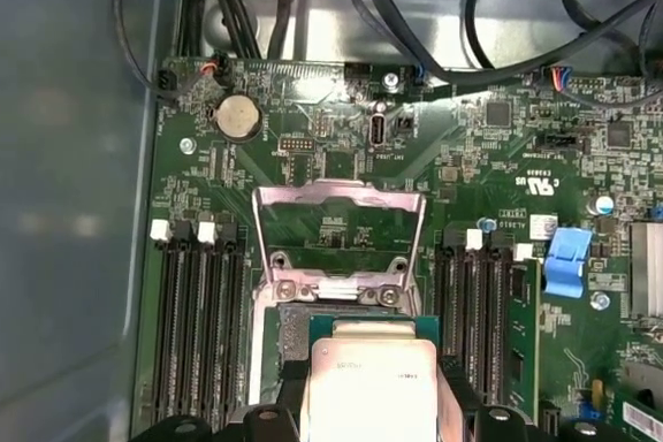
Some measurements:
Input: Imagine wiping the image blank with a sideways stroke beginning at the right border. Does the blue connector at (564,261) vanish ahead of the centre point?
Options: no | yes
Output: yes
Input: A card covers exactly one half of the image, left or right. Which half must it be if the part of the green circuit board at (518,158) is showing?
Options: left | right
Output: left
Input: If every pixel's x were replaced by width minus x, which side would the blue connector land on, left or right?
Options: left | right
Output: left
